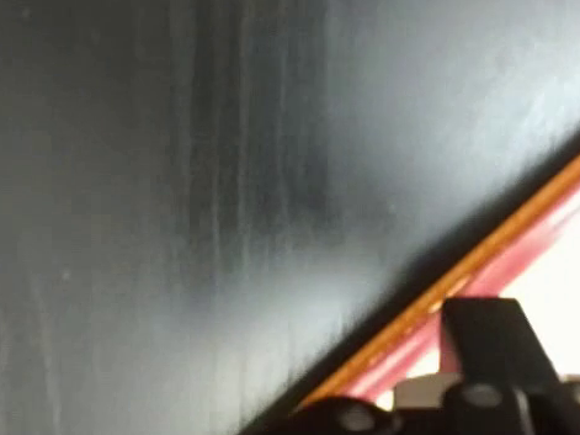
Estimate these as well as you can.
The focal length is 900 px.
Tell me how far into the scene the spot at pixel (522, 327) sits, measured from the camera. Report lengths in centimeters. 15.1 centimeters
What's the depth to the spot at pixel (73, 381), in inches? 8.0 inches
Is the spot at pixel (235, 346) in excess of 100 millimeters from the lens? yes
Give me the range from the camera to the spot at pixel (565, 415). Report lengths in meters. 0.121 meters
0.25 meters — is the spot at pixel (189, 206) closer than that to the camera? yes
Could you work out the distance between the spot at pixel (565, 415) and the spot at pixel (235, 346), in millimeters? 96 millimeters
